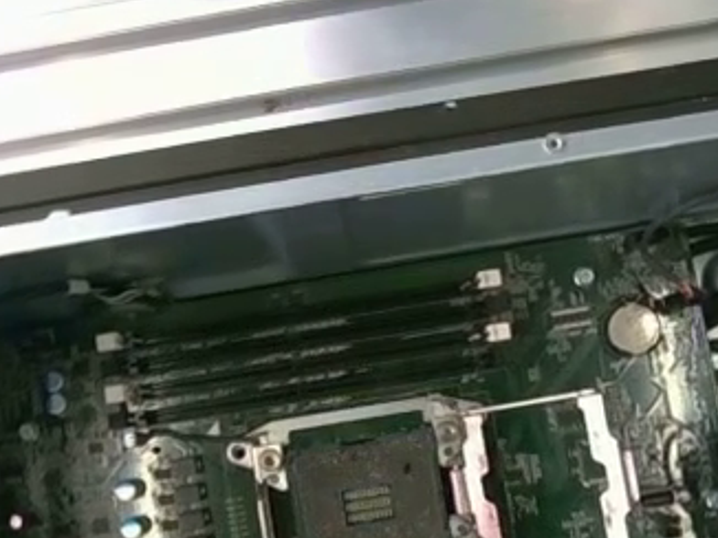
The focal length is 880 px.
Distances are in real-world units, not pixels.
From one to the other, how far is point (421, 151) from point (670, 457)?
0.20 m

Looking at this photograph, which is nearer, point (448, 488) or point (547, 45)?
point (448, 488)

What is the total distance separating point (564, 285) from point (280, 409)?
0.12m

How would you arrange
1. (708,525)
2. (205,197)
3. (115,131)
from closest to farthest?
(205,197) → (708,525) → (115,131)

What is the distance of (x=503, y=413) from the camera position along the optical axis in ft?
1.12

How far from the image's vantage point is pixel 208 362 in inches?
13.52

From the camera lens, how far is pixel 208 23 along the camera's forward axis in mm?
392

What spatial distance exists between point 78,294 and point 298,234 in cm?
9.2

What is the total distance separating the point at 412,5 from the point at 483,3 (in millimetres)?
30

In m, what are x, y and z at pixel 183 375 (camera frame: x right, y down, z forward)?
(-0.069, 0.042, 0.342)

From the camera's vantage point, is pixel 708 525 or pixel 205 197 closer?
pixel 205 197

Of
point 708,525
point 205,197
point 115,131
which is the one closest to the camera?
point 205,197

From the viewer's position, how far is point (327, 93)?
38.4cm

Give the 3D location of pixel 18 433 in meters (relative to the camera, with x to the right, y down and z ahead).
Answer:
(-0.135, 0.065, 0.341)

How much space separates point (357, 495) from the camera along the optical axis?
0.33m

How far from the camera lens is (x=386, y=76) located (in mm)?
384

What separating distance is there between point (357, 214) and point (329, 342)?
94 millimetres

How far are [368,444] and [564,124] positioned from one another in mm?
171

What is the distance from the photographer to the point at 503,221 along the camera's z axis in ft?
0.99

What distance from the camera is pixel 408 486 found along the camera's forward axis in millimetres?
332

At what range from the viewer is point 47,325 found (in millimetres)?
346

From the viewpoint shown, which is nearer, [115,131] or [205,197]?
[205,197]

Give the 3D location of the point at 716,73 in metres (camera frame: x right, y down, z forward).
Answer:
(0.083, -0.045, 0.207)
